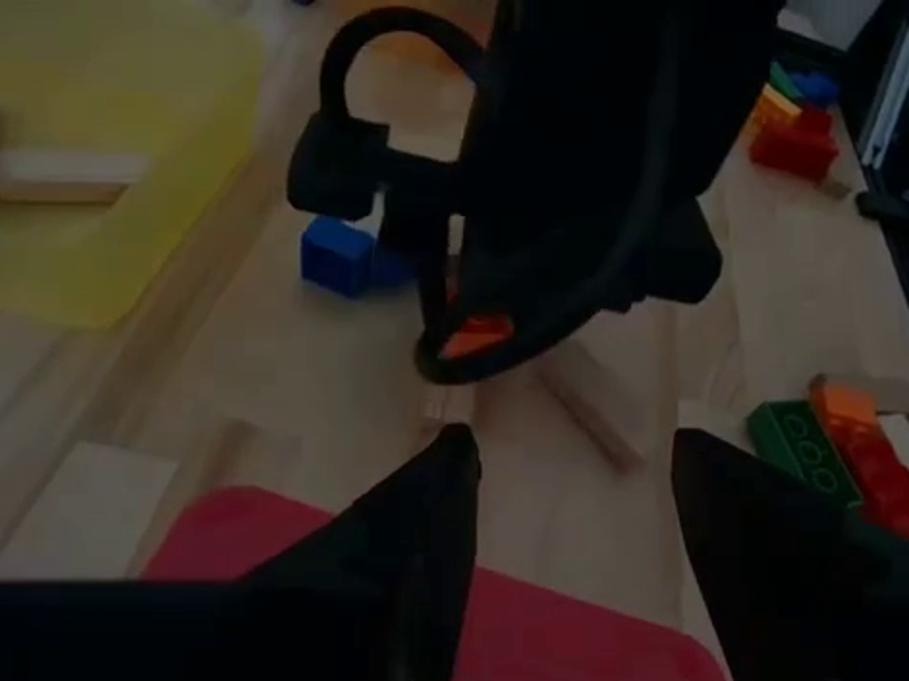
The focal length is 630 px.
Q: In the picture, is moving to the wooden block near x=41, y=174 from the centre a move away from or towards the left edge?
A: Towards.
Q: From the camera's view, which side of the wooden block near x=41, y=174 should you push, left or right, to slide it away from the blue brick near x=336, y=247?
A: Right.
